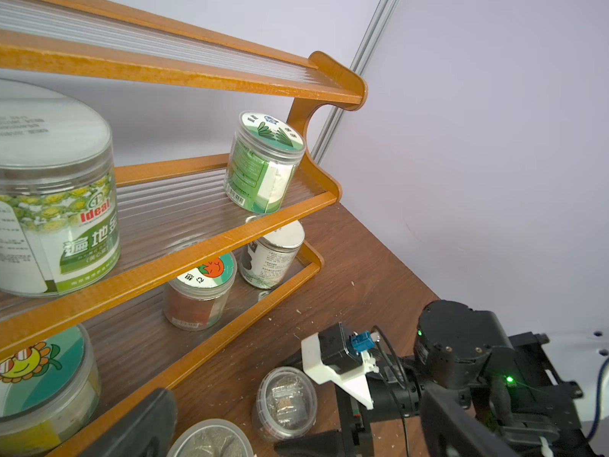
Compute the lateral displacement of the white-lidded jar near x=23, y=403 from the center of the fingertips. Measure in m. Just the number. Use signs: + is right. -0.189
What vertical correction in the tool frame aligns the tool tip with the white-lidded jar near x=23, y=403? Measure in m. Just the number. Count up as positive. -0.082
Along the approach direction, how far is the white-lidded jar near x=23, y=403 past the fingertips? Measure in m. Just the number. 0.051
